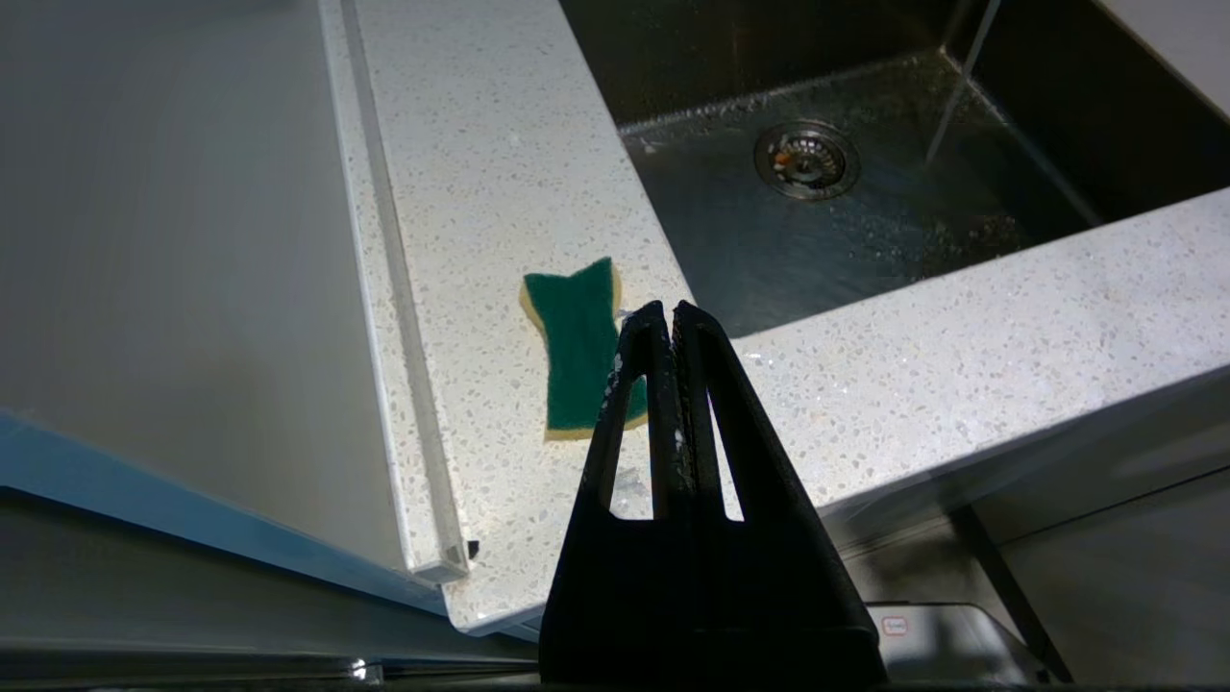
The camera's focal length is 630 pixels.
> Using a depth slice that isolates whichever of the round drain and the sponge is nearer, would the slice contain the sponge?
yes
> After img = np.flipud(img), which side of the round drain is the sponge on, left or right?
left
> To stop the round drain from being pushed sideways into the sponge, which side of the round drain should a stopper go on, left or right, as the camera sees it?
left
